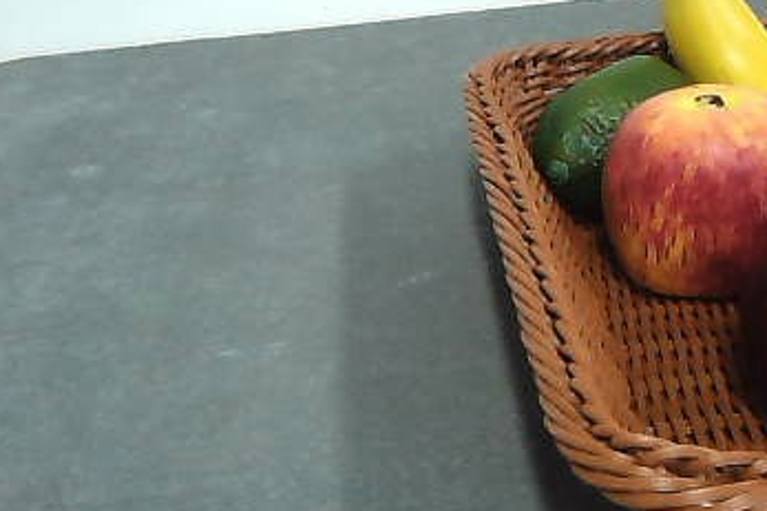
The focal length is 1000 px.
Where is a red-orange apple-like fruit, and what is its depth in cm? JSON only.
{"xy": [708, 158], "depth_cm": 32.1}
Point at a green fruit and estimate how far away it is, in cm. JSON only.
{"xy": [580, 120], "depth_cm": 39.1}
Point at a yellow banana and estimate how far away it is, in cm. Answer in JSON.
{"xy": [717, 40], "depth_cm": 39.9}
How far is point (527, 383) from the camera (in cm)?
34.3
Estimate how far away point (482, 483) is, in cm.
30.4
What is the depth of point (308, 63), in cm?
65.3
